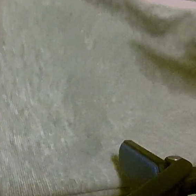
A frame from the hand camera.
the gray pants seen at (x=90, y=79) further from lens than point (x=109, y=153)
yes

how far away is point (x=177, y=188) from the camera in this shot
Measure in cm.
8.9 centimeters

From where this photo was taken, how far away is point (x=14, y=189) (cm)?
14.3 centimeters

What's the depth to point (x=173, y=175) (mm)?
93 millimeters

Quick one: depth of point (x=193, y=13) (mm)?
281 millimeters

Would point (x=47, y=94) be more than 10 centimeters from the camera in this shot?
yes

